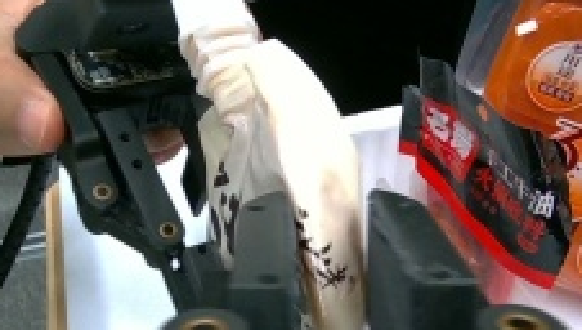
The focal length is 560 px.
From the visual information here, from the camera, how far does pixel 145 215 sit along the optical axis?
0.531 feet

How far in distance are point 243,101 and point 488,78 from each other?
0.724 ft

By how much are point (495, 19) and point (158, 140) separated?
7.70 inches

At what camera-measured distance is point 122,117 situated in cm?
17.9

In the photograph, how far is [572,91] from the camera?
0.29 meters

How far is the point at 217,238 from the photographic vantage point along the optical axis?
0.15m

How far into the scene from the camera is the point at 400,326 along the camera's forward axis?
0.264ft

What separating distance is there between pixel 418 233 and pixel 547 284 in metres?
0.18

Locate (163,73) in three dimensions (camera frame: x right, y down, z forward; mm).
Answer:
(-42, -30, 185)

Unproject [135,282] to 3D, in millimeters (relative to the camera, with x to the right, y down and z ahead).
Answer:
(-99, 74, 347)

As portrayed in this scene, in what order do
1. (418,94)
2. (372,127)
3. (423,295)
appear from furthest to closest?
1. (372,127)
2. (418,94)
3. (423,295)

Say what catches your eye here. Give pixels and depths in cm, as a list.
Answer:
- cream pouch (284, 148): 12.2 cm

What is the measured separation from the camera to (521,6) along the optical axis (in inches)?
11.57

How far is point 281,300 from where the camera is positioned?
0.244 feet

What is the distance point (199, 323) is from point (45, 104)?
0.12m

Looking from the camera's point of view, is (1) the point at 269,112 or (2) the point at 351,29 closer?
(1) the point at 269,112

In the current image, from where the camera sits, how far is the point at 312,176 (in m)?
0.12

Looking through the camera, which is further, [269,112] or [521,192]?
[521,192]
